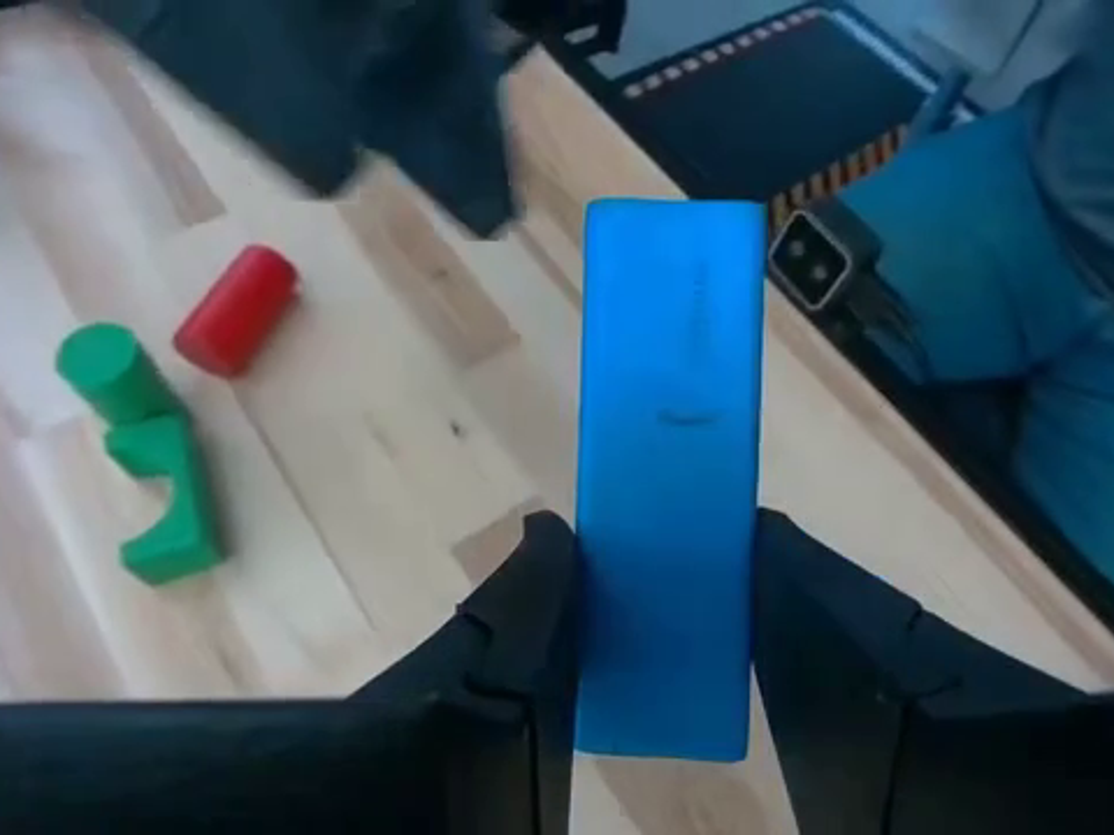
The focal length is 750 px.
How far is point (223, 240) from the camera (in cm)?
39.1
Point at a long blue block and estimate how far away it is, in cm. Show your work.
Pixel: (671, 288)
Edges: (658, 755), (676, 201)
Size in pixels = sqrt((676 - 658)**2 + (755 - 201)**2) = 554 px
Real size ~ 7.3 cm
Distance from the camera = focal length * real size / size in pixels = 750 * 7.3 / 554 = 9.9 cm
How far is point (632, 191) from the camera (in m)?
0.443
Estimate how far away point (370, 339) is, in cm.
37.3
